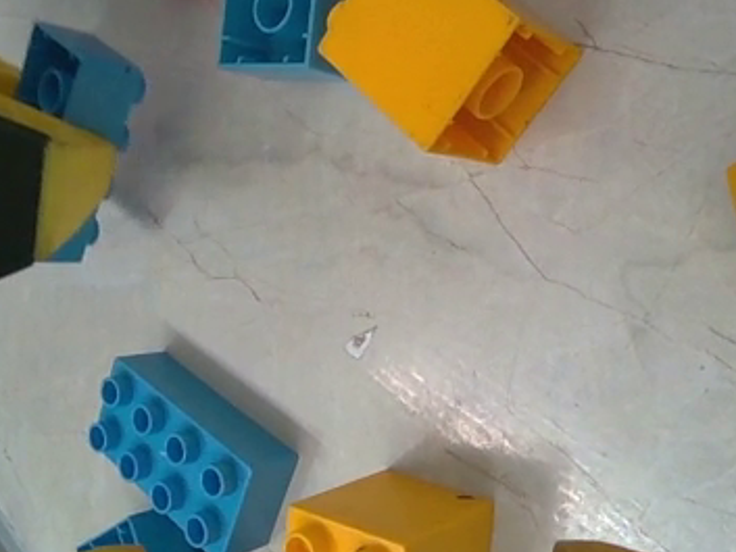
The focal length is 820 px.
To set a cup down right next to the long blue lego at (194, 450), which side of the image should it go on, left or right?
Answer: Left
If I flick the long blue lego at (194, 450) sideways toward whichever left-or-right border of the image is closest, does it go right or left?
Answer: Left
